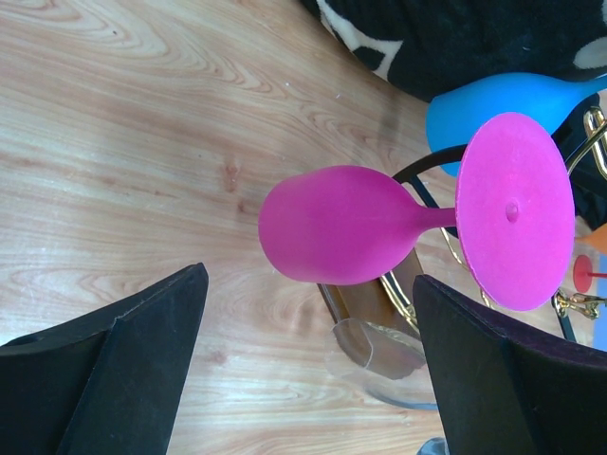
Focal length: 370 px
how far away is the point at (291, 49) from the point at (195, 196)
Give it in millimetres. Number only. 188
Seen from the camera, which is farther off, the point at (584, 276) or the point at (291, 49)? point at (584, 276)
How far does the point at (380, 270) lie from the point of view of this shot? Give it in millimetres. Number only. 218
